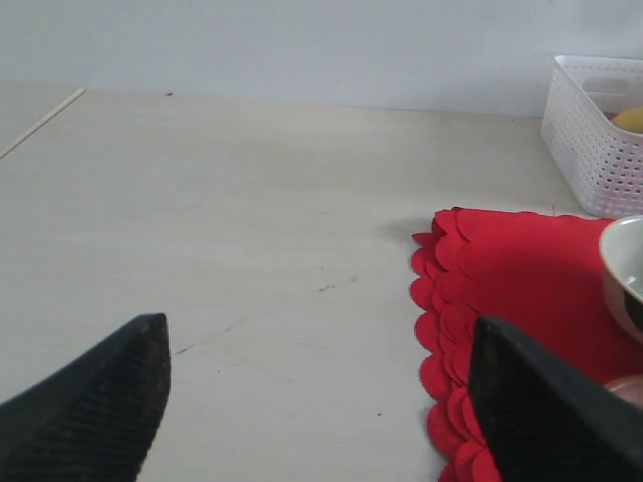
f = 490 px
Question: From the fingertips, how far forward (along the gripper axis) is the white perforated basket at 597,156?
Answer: 31 cm.

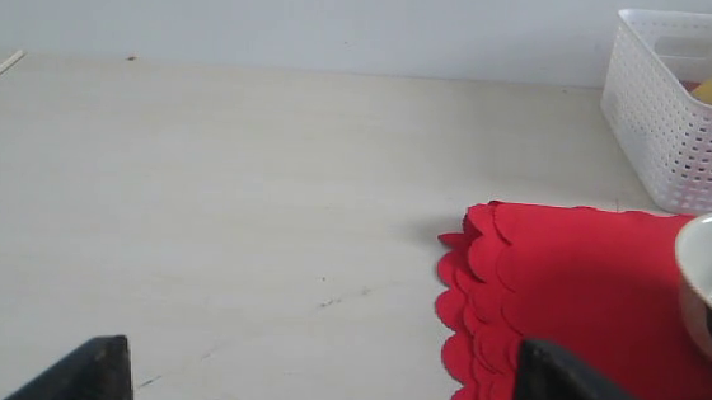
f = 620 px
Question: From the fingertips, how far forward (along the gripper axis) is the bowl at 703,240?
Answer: 21 cm.

